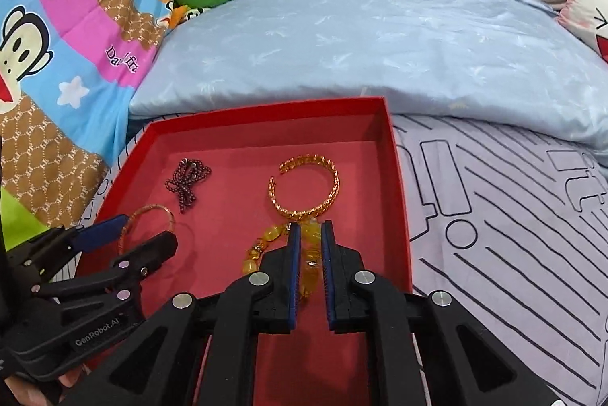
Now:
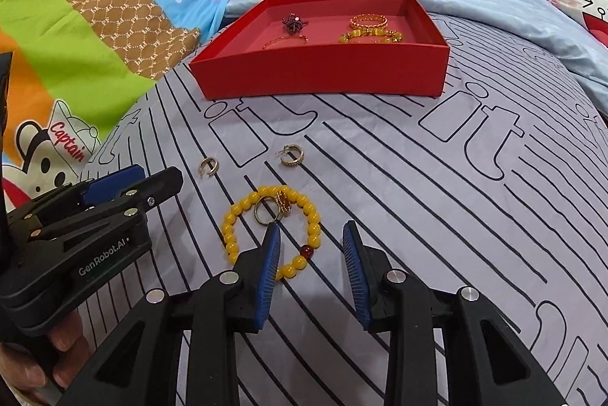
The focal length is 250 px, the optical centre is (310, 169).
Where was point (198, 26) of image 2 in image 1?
[98, 145]
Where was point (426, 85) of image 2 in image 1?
out of view
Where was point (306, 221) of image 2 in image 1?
out of view
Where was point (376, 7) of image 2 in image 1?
[326, 129]
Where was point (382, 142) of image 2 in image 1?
out of view
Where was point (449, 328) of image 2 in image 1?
on the gripper
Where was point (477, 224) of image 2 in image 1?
out of view
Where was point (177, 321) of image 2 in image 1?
on the gripper
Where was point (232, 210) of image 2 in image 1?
out of view
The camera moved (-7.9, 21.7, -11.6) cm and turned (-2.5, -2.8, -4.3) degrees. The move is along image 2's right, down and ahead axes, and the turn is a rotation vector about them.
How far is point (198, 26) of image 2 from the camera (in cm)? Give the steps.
Same point in image 1: (98, 145)
Lens distortion: too large to triangulate
Depth ≈ 40.4 cm
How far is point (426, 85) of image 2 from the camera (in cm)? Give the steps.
Same point in image 1: out of view, so can't triangulate
Depth ≈ 18.7 cm
